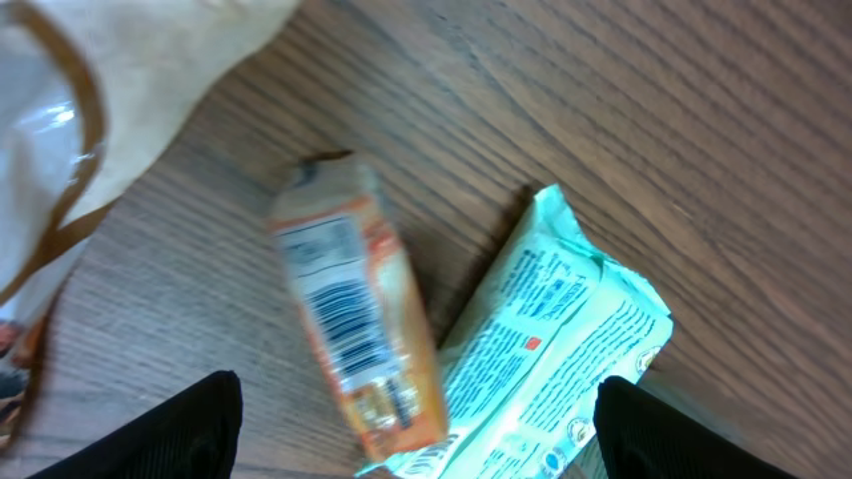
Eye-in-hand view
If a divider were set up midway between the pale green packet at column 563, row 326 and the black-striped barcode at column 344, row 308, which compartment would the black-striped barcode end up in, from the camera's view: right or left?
left
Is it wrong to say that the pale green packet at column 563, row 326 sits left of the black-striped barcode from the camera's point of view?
yes
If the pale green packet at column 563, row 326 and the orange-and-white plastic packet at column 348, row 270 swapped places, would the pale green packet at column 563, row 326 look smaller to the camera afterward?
no
